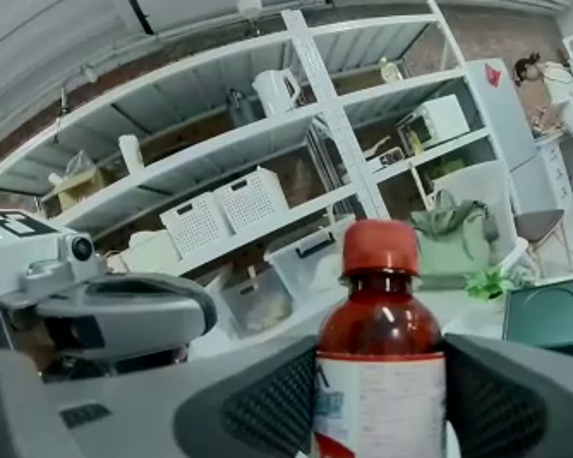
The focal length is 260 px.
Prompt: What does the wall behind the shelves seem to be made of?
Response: Brick

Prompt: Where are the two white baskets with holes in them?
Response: They are side by side on a white shelf.

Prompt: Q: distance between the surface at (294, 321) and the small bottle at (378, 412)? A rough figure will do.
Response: A string stretched from the surface at (294, 321) to the small bottle at (378, 412) would measure 115 cm.

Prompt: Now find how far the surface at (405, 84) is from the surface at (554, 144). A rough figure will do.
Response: The surface at (554, 144) and the surface at (405, 84) sit about 164 cm from each other.

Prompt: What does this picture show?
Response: A gripper holds a reddish-brown bottle with a red cap in a room with white shelves holding baskets, bins and other household items.

